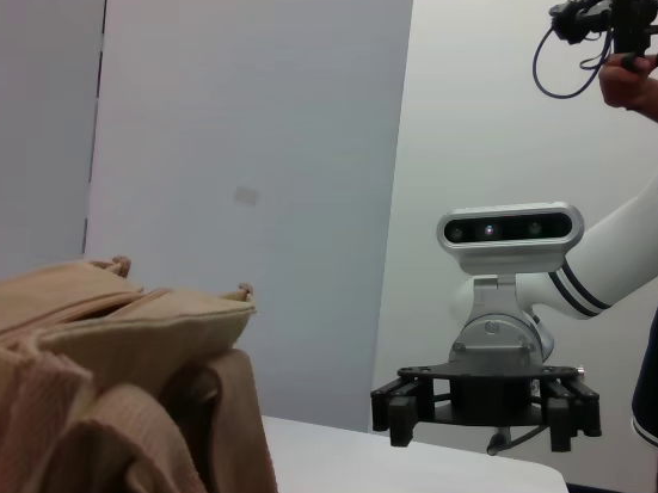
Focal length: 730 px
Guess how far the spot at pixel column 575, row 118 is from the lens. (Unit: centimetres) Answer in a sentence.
That's 220.0 centimeters.
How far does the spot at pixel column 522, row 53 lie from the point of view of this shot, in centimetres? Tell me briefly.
221.1 centimeters, roughly.
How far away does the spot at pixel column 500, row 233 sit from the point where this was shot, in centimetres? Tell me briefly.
56.5 centimeters from the camera.
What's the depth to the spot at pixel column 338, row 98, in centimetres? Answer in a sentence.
It's roughly 104.6 centimeters from the lens.
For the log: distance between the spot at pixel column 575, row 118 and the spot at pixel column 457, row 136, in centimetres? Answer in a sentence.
My estimate is 34.6 centimeters.
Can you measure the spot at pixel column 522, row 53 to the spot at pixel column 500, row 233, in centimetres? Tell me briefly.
About 180.1 centimeters apart.
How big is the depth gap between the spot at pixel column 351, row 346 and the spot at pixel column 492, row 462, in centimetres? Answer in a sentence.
I'd say 24.5 centimeters.
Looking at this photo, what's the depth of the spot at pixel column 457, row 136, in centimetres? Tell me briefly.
Depth: 228.0 centimeters.
